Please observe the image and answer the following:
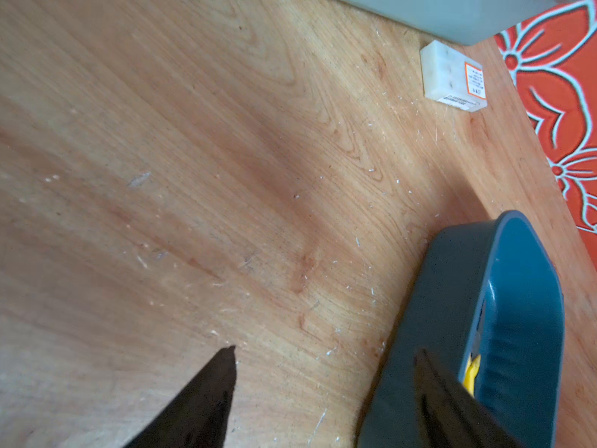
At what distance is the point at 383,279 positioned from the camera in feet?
0.667

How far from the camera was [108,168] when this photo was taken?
4.92 inches

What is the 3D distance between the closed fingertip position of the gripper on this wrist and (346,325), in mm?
94

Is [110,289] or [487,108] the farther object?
[487,108]

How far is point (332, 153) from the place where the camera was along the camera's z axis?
186mm

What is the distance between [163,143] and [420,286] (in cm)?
20.7

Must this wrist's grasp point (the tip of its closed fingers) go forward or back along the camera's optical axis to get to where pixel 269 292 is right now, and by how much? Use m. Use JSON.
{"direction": "forward", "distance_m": 0.062}

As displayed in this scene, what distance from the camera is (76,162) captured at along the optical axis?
120 millimetres

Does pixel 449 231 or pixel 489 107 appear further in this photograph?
pixel 489 107

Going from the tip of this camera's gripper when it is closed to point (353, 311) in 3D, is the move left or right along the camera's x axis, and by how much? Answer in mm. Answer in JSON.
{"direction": "right", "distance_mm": 33}

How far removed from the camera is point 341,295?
0.600 feet

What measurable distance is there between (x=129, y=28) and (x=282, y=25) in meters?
0.092

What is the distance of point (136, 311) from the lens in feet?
0.417

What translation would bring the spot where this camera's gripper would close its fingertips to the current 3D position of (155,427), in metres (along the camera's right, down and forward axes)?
(-0.042, -0.004, -0.034)

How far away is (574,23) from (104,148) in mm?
538

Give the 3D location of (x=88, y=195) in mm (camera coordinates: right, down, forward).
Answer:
(-93, -12, 121)

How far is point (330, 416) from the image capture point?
0.173 meters

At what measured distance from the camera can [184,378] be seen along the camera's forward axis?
13.5cm

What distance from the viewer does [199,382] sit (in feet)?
0.247

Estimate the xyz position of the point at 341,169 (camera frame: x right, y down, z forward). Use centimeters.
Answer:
(3.4, -3.9, 18.9)

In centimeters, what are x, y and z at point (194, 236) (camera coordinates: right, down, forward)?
(-5.4, 0.6, 14.0)

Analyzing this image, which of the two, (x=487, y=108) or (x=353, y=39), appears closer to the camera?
(x=353, y=39)

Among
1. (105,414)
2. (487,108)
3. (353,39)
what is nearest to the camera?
(105,414)

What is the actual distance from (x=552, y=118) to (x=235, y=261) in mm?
557

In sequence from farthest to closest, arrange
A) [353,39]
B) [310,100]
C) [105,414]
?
[353,39], [310,100], [105,414]

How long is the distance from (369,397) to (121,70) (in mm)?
247

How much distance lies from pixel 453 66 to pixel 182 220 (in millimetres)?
284
